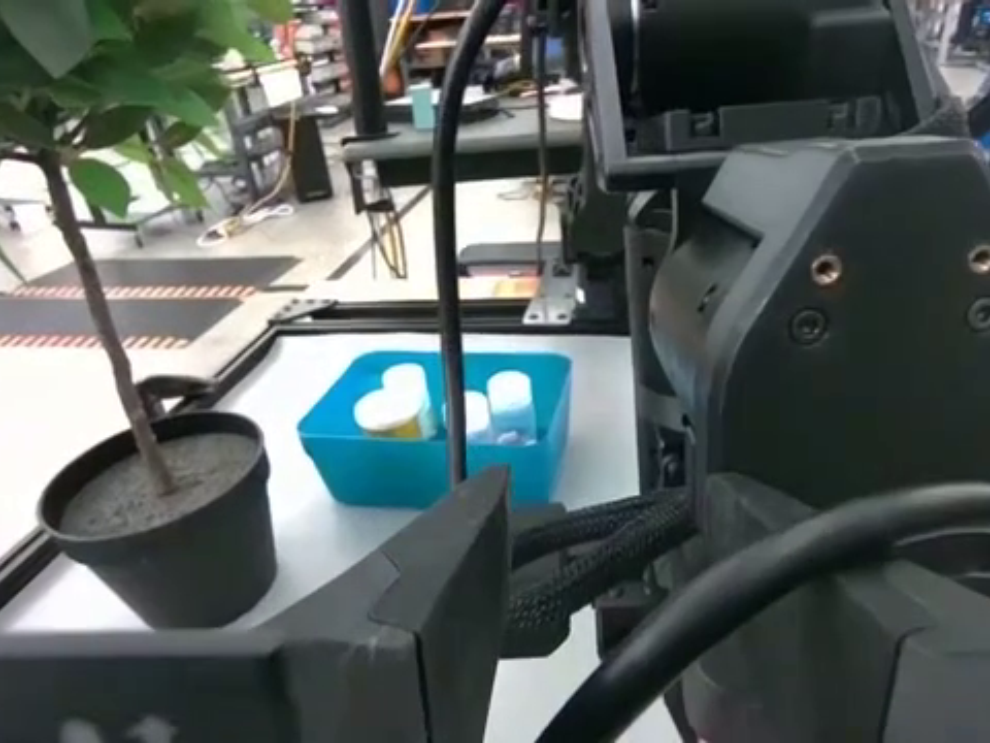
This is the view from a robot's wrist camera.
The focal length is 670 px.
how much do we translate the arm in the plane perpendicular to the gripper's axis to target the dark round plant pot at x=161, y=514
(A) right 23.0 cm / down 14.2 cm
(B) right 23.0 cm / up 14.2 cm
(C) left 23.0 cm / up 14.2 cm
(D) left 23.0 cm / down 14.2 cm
D
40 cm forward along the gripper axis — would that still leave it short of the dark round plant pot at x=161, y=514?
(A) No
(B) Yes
A
